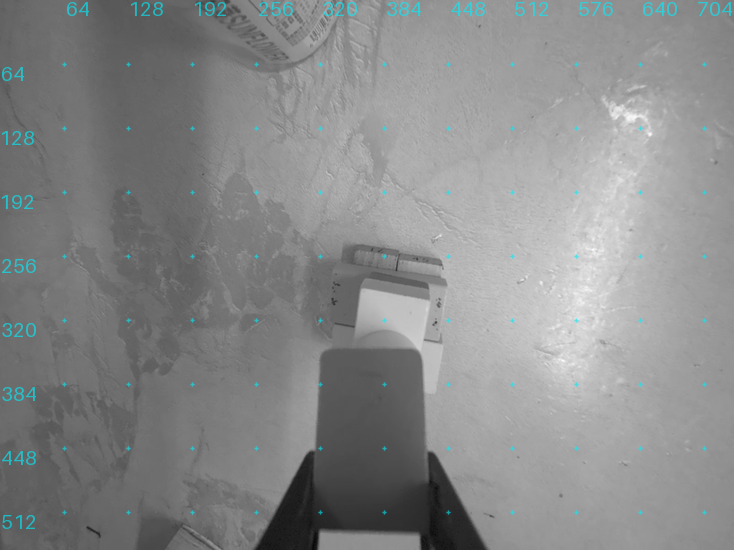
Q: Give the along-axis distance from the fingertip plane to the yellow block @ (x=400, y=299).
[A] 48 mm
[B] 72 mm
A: A
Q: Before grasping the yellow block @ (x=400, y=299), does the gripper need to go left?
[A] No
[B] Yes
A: A
